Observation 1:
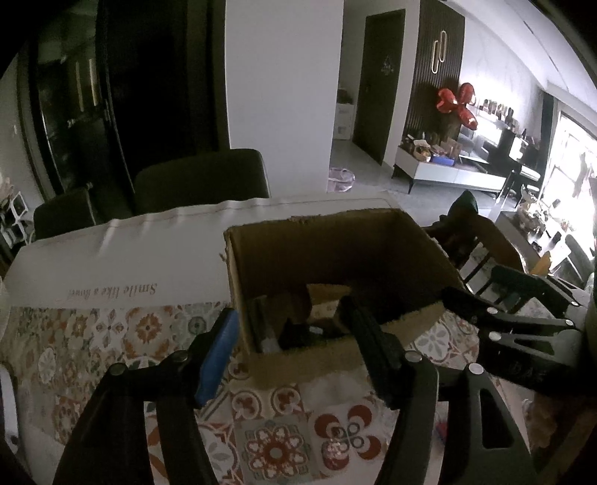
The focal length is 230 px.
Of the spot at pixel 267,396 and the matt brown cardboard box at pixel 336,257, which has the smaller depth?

The spot at pixel 267,396.

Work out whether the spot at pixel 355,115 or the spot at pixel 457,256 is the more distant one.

The spot at pixel 355,115.

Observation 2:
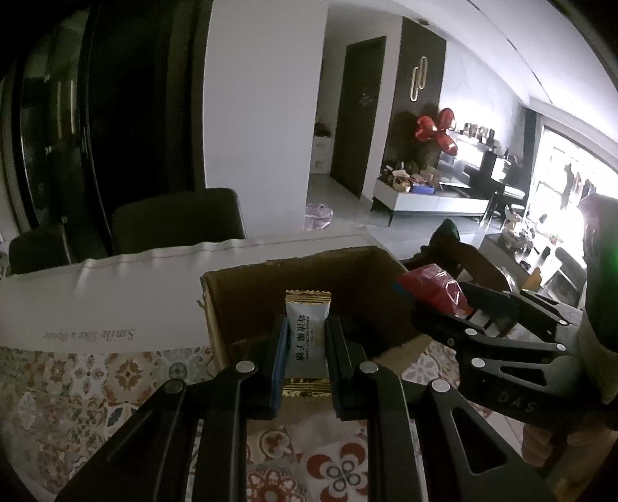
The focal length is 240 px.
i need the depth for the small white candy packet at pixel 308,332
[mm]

117 mm.

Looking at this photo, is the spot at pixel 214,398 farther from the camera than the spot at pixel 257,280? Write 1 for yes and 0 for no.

0

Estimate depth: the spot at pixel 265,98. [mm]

981 mm.

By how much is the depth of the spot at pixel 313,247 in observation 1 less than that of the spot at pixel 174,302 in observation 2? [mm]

97 mm.

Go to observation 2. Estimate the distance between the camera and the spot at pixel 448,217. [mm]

2679 mm.

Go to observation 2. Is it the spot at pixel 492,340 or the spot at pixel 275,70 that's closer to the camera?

The spot at pixel 492,340.

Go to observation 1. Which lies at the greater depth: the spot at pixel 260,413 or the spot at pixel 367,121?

The spot at pixel 367,121.

